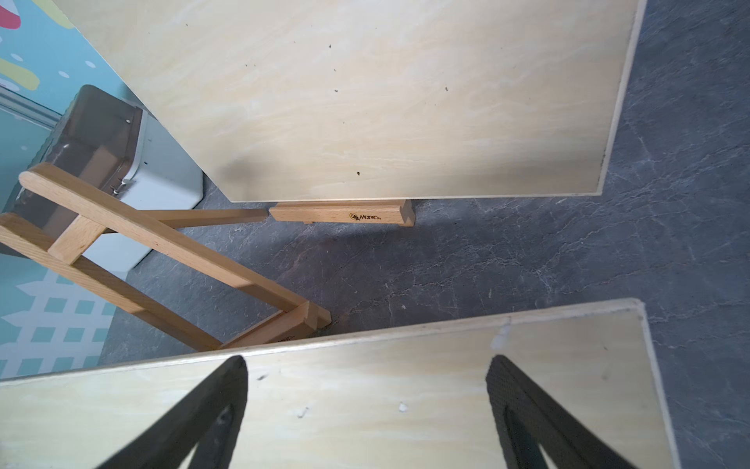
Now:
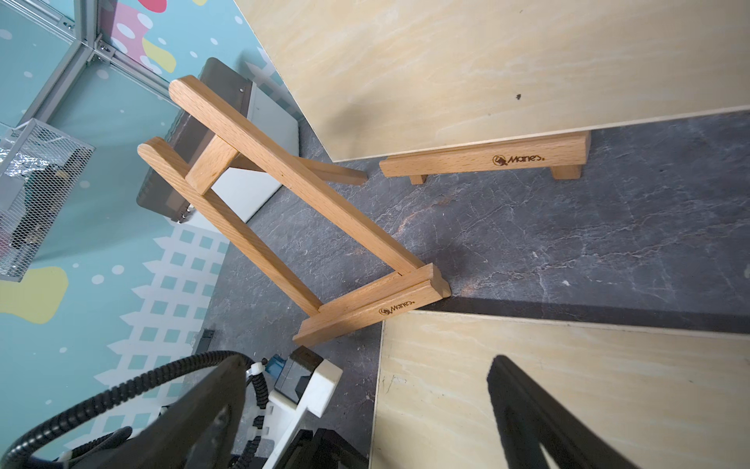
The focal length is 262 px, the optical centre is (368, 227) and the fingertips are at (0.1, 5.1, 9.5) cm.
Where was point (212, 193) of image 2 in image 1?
[83, 260]
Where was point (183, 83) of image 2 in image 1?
[35, 174]
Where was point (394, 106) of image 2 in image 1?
[273, 166]
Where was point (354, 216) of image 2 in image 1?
[233, 271]
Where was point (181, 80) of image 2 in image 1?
[33, 171]
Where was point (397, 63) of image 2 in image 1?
[267, 137]
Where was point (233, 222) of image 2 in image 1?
[109, 284]
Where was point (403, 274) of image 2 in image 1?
[287, 311]
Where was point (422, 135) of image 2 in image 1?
[300, 189]
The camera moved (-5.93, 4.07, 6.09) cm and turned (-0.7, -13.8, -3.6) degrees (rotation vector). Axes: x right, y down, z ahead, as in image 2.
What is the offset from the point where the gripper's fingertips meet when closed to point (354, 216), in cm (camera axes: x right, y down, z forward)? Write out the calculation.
In image 1: (233, 271)
Lens distortion: small
With the camera's turn undone = (233, 271) rotated by (0.7, 13.8, 3.6) degrees = (303, 258)
Parallax in x = 303 − 354 = -51 px
Pixels from centre = 303 − 368 = -65 px
Depth = (focal length × move right − pixels from centre × move ahead) ÷ parallax = (262 × (-5.93) − (-65) × 6.09) ÷ (-51) = (-1553.66 − (-395.85)) ÷ (-51) = -1157.81 ÷ (-51) = 22.7 cm
Right of the camera = (x − centre x) × depth ÷ focal length = (354 − 368) × 22.7 ÷ 262 = -1.2 cm
Down from the camera = (y − centre y) × depth ÷ focal length = (216 − 227) × 22.7 ÷ 262 = -1.0 cm
From the fingertips = (right, down, depth) − fingertips = (-1.2, -1.0, 22.7) − (0.1, 5.1, 9.5) = (-1.3, -6.1, 13.2) cm
Between the fingers? no
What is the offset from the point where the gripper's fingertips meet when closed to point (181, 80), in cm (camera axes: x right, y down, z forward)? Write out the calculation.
In image 1: (33, 171)
Lens distortion: small
With the camera's turn undone = (33, 171) rotated by (0.7, 13.8, 3.6) degrees = (164, 165)
Parallax in y = 165 − 80 = 85 px
Pixels from centre = 165 − 227 = -62 px
Depth = (focal length × move down − pixels from centre × move ahead) ÷ parallax = (262 × 4.07 − (-62) × 6.09) ÷ 85 = (1066.34 − (-377.58)) ÷ 85 = 1443.92 ÷ 85 = 17.0 cm
Right of the camera ≈ -12.2 cm
Down from the camera ≈ -8.8 cm
From the fingertips = (right, down, depth) − fingertips = (-12.2, -8.8, 17.0) − (0.1, 5.1, 9.5) = (-12.3, -13.9, 7.5) cm
Between the fingers? no
